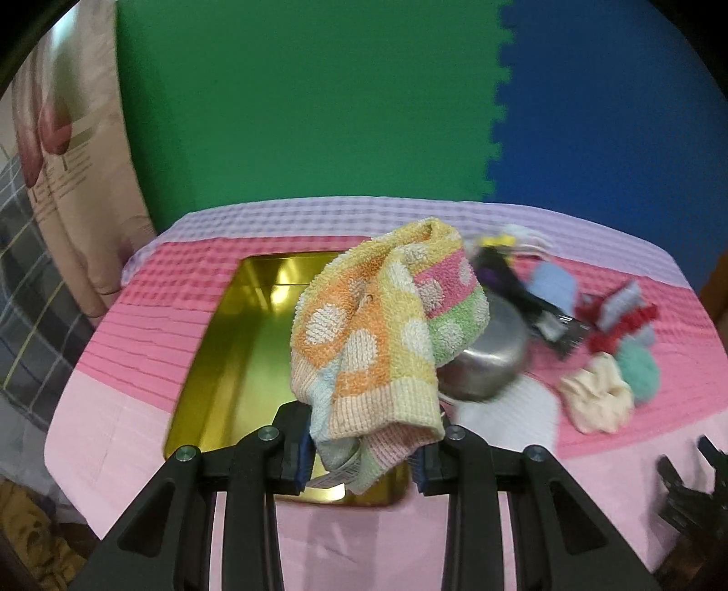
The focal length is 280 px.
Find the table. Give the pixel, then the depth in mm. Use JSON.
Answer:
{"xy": [137, 409], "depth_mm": 221}

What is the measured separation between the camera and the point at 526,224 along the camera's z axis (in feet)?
1.37

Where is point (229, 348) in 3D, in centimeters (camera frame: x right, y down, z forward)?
(-13.1, 3.8, 25.3)

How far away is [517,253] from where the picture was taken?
13.54 inches

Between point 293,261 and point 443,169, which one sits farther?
point 443,169

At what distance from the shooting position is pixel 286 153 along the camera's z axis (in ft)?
1.45

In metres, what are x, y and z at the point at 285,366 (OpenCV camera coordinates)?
(-0.074, 0.055, 0.261)

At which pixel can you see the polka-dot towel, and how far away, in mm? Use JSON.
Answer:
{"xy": [387, 337], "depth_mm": 79}

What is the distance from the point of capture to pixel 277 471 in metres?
0.07

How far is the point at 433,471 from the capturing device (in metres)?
0.07

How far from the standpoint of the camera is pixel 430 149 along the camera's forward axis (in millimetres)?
415

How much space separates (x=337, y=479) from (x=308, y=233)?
1.246 ft

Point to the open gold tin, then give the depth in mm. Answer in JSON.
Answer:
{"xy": [237, 346], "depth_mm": 264}

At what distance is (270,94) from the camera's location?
0.36 m

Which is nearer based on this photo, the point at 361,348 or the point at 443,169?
the point at 361,348

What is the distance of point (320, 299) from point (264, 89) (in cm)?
47.4

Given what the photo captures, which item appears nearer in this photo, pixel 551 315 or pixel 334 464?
pixel 334 464

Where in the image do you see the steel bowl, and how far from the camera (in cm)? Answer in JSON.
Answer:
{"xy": [492, 364], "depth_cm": 21.0}

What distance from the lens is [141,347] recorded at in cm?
27.8

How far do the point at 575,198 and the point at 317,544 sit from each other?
659mm

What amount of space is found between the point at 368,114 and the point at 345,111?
0.04 m
